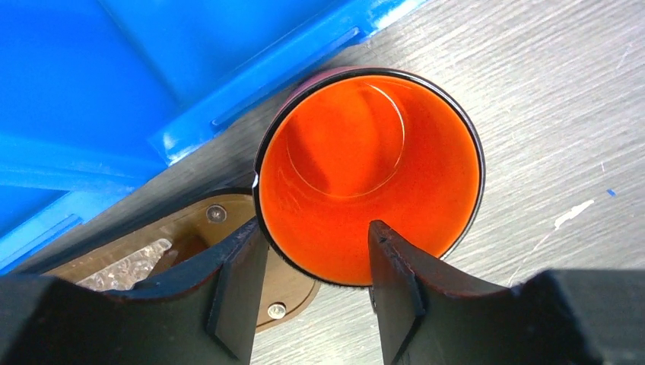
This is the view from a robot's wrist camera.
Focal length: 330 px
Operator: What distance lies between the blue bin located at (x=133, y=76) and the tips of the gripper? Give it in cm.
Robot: 12.1 centimetres in a straight line.
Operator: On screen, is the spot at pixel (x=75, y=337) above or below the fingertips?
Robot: In the shot, the spot at pixel (x=75, y=337) is below the fingertips.
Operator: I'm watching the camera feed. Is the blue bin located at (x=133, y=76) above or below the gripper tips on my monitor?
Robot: In the picture, the blue bin located at (x=133, y=76) is above the gripper tips.
